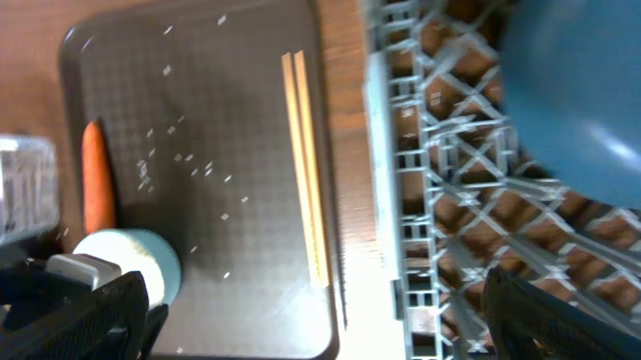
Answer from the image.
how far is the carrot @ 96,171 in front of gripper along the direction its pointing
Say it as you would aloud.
twenty-six centimetres
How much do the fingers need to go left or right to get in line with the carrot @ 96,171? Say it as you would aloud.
left twenty-five centimetres
